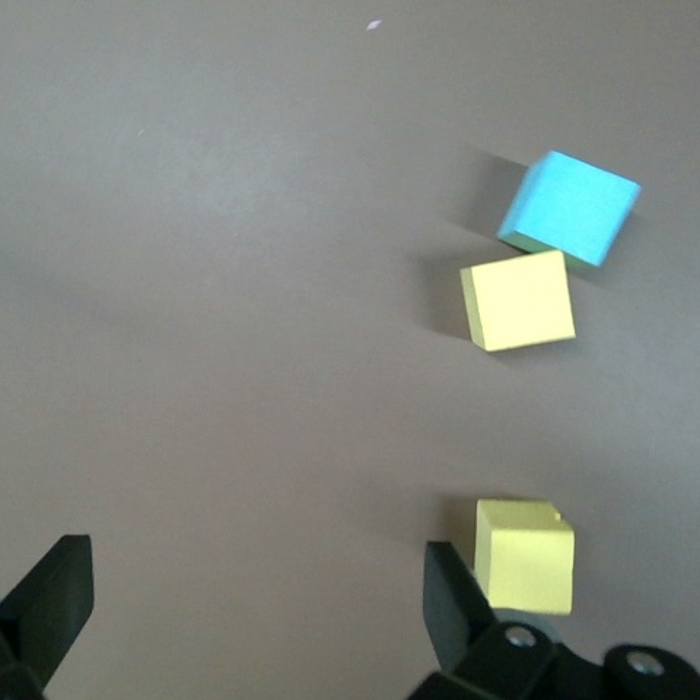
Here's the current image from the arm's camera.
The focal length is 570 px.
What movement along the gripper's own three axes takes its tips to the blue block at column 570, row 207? Right by 20 centimeters / up by 14 centimeters / forward by 23 centimeters
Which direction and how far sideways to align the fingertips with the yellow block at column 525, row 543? Right by 18 centimeters
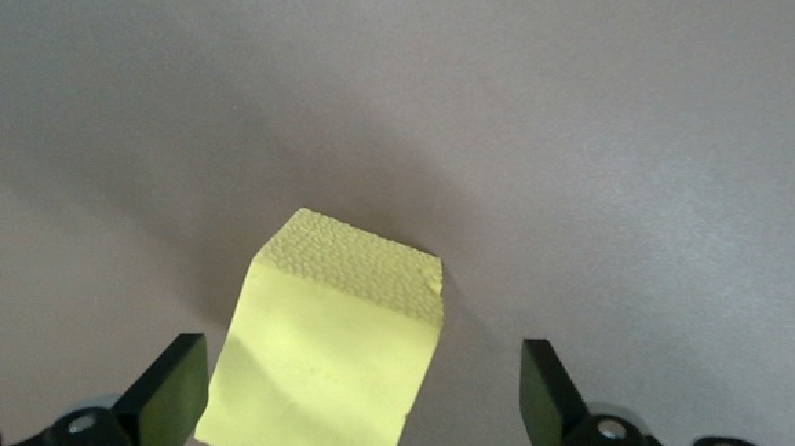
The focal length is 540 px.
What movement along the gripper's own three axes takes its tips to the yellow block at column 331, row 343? Left by 1 centimeter / up by 1 centimeter / back by 1 centimeter
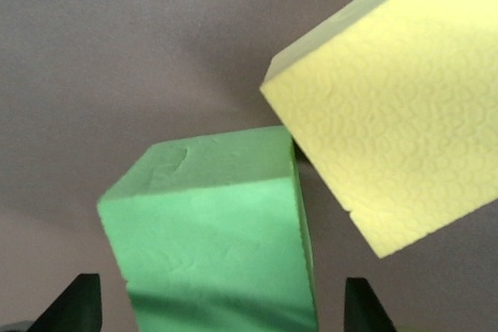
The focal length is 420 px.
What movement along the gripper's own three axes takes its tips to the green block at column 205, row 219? Left by 0 centimeters / up by 4 centimeters / back by 4 centimeters
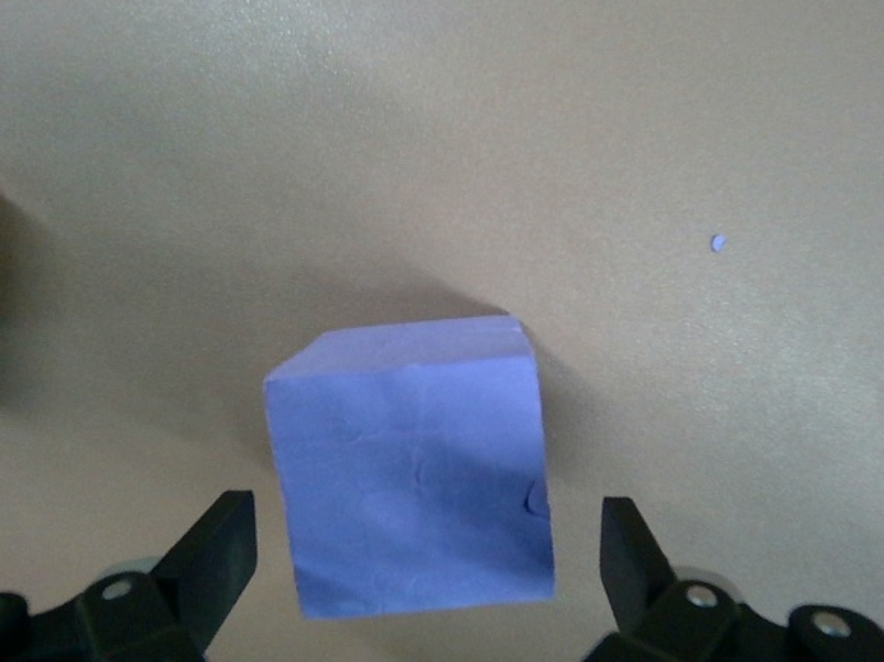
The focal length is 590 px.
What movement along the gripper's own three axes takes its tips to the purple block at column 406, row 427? Left by 0 centimeters / up by 4 centimeters / back by 3 centimeters
